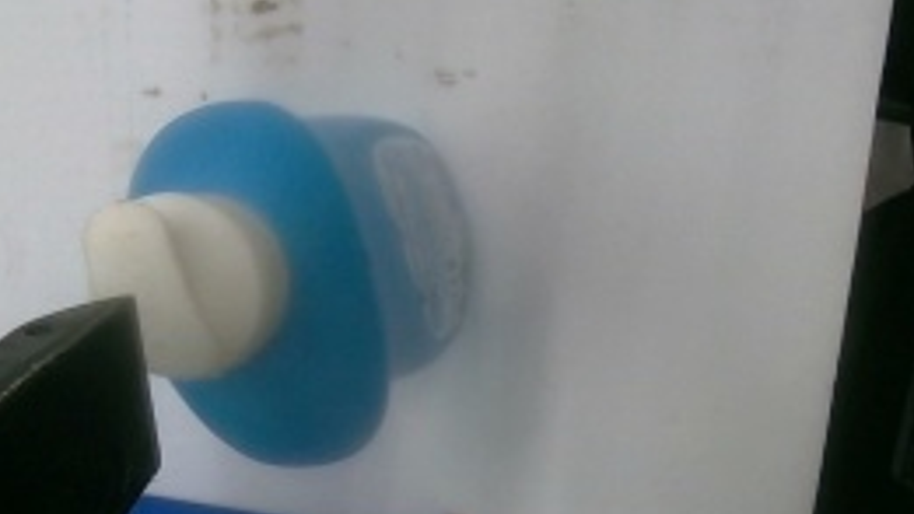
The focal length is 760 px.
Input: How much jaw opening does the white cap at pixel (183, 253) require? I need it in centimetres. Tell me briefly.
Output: The span of the white cap at pixel (183, 253) from edge to edge is 3.2 cm.
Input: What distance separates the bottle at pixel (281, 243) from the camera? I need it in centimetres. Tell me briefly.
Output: The estimated depth of the bottle at pixel (281, 243) from the camera is 14.4 cm.
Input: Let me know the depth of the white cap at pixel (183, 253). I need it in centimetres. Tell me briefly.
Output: The white cap at pixel (183, 253) sits 12.5 cm from the camera.
